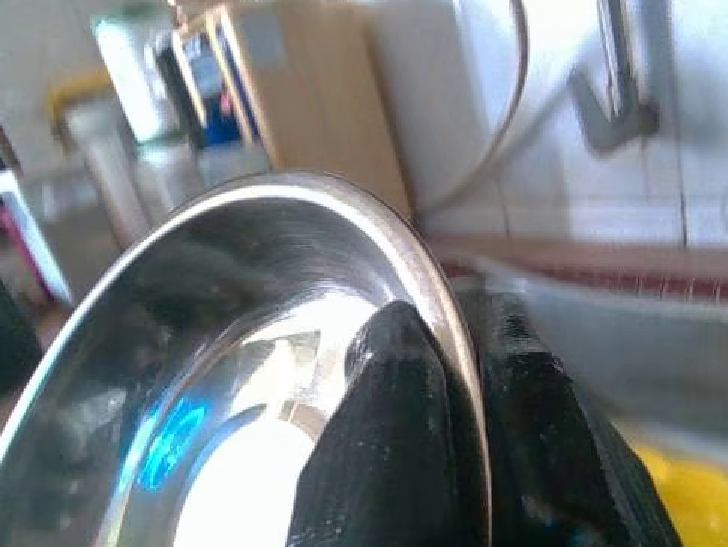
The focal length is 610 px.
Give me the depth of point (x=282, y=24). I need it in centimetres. 57.8
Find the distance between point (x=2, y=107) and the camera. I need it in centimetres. 96.3
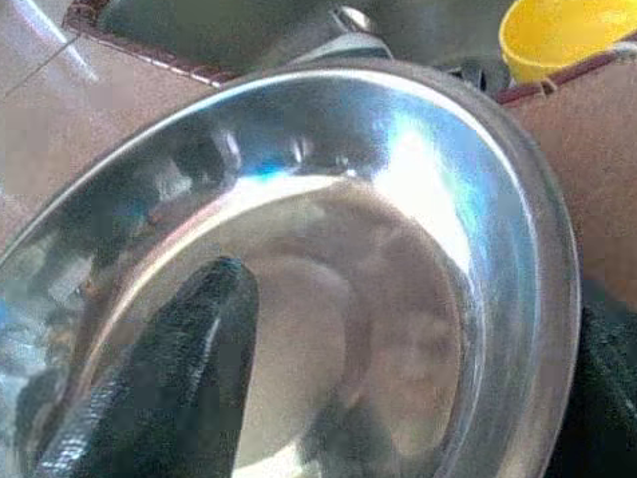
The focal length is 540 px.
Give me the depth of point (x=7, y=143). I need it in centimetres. 27.9
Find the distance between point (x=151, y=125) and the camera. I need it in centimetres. 16.4
